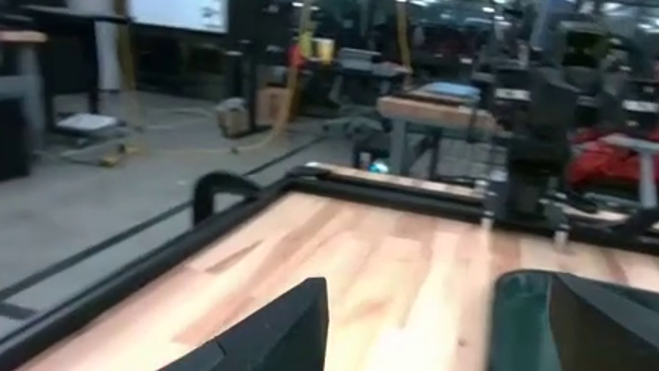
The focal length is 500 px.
* **more distant: pixel [291, 247] or pixel [124, 178]:** Pixel [124, 178]
* **more distant: pixel [236, 338] or pixel [259, 210]:** Pixel [259, 210]
* **more distant: pixel [351, 65] or pixel [541, 154]:** Pixel [351, 65]
* **pixel [351, 65] → pixel [259, 210] length:** 361.4 centimeters
* **measured depth of pixel [350, 55]:** 415.6 centimeters
